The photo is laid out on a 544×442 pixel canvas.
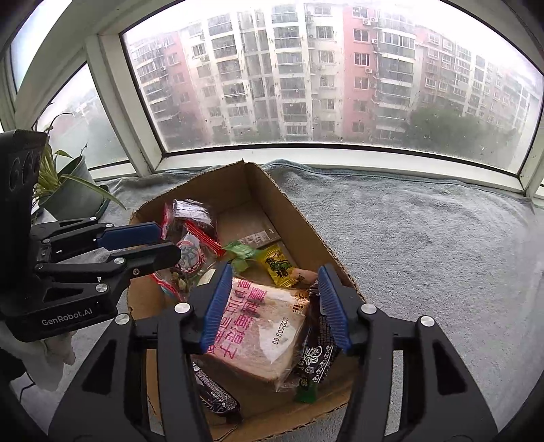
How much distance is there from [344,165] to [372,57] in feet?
0.569

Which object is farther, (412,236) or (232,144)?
(232,144)

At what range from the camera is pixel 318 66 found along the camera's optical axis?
23.1cm

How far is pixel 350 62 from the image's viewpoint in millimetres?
216

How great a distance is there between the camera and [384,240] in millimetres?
219

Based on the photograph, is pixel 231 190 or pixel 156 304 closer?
pixel 156 304

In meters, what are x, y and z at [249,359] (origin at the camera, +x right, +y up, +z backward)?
(-0.017, -0.101, -0.121)

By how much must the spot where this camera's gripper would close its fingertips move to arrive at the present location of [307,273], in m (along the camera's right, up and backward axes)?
(0.031, -0.019, -0.061)

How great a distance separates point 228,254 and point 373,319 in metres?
0.175

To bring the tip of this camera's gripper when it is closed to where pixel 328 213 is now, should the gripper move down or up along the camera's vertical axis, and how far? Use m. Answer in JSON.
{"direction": "up", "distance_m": 0.039}

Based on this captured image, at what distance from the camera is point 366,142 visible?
0.302 meters

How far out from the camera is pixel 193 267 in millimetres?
186

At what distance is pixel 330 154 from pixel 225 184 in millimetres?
171

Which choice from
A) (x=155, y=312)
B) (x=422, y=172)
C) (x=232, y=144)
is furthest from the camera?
(x=232, y=144)

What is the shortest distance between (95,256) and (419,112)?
0.574m

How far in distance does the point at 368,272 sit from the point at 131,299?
23.2cm

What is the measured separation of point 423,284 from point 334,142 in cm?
24.6

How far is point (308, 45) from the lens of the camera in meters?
0.209

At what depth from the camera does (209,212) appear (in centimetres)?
24.1

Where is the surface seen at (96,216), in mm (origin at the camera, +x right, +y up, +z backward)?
(-351, -3, -307)

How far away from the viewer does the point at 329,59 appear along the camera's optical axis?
219 mm

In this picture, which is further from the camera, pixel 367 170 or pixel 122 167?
pixel 122 167

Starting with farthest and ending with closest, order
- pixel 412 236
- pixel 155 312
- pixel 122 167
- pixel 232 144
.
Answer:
pixel 122 167 → pixel 232 144 → pixel 412 236 → pixel 155 312

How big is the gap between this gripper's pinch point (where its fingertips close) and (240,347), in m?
0.062

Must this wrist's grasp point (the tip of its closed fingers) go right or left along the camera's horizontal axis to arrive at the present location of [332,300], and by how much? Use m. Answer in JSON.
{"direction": "right", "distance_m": 0.026}

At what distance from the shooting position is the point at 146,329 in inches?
2.49

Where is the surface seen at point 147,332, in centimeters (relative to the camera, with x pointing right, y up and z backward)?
(-4.9, -4.6, -6.2)
